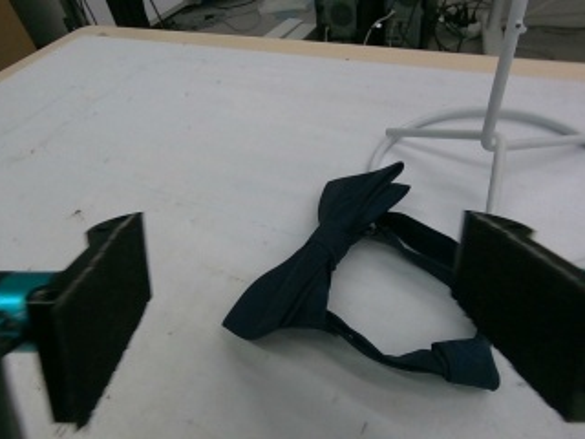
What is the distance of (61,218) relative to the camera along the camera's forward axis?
25.9cm

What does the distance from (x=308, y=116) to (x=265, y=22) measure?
2.036 metres

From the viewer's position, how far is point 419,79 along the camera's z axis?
0.303 metres

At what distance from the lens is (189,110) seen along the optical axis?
1.084 feet

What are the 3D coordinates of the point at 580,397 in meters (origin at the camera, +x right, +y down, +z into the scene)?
(0.050, 0.031, 0.073)

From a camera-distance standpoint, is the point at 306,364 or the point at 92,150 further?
the point at 92,150

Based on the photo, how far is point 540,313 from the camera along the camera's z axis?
81mm

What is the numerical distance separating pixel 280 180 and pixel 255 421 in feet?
0.468

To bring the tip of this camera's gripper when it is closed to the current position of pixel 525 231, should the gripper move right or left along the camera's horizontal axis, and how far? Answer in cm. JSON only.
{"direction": "right", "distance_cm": 5.2}

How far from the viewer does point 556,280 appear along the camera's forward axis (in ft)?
0.251

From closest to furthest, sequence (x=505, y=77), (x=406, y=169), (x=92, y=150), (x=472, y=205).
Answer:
(x=505, y=77), (x=472, y=205), (x=406, y=169), (x=92, y=150)

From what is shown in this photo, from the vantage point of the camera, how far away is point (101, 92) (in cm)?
38.4

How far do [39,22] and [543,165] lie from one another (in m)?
2.298

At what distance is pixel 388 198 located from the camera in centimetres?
20.6

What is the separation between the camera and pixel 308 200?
24.0 cm

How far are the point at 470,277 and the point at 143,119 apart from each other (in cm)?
30.6

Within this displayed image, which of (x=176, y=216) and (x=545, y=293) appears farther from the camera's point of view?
(x=176, y=216)

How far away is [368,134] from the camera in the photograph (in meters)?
0.270

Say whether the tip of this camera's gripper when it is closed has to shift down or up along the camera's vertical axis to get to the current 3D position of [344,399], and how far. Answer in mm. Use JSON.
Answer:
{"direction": "down", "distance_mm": 65}

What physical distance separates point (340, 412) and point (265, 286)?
6.0cm

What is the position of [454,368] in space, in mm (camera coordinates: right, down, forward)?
(60, 56, 154)

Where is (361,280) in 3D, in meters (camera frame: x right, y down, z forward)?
(0.033, 0.030, 0.200)

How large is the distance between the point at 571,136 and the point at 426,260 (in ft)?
0.394

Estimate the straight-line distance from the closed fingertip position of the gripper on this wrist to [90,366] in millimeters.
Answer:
60

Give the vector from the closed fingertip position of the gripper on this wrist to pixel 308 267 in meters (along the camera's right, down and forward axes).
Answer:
(0.007, 0.013, 0.062)

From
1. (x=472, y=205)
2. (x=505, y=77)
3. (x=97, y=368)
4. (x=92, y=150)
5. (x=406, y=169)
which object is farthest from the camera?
(x=92, y=150)

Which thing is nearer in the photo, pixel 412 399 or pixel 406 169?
pixel 412 399
